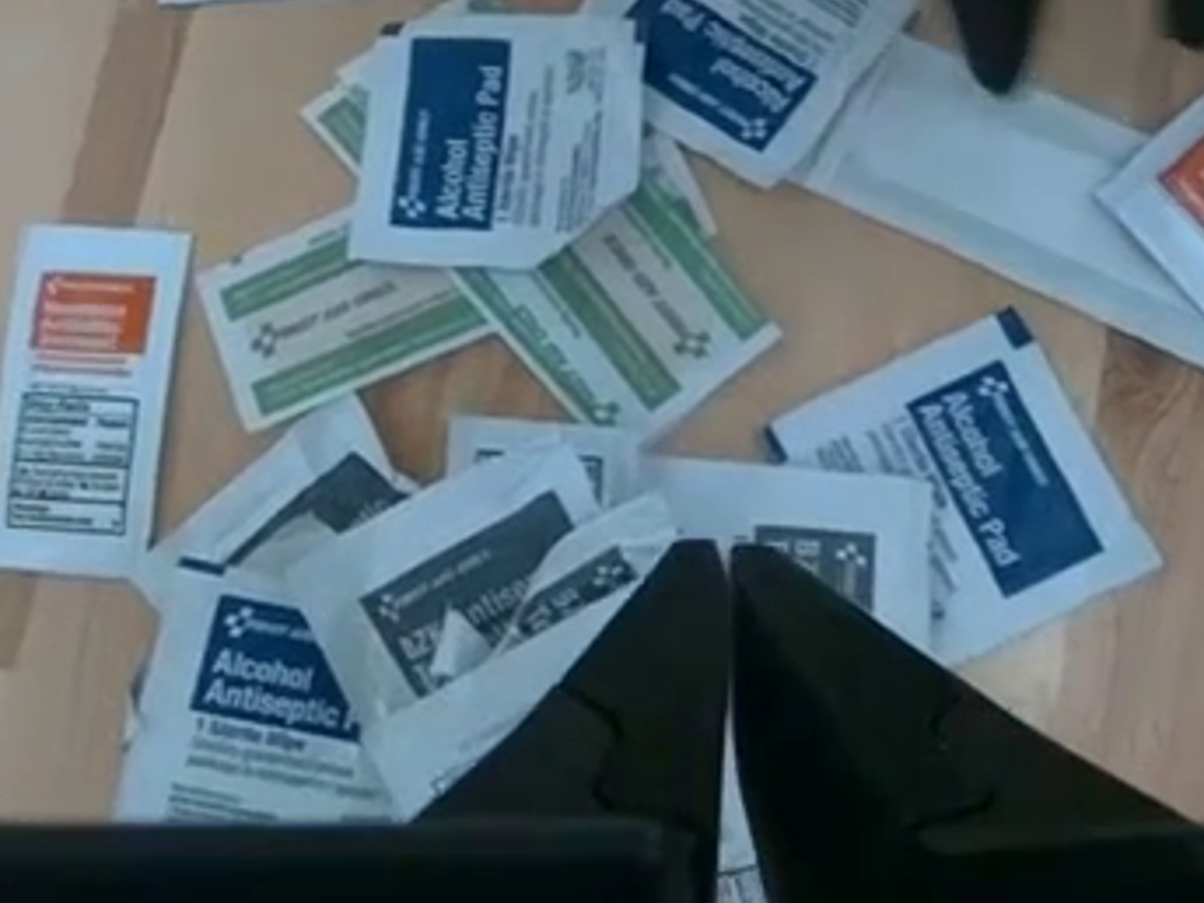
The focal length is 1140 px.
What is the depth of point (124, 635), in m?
0.196
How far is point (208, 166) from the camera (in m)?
0.211
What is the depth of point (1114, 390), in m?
0.196
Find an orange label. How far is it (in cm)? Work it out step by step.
Location: (92, 306)
Edges: (37, 311), (149, 317)
Span in pixels = √((149 - 37)² + (317 - 311)²) = 112 px
Real span ≈ 2.1 cm
Distance = focal length · real span / span in pixels = 1140 · 2.1 / 112 = 21.4 cm
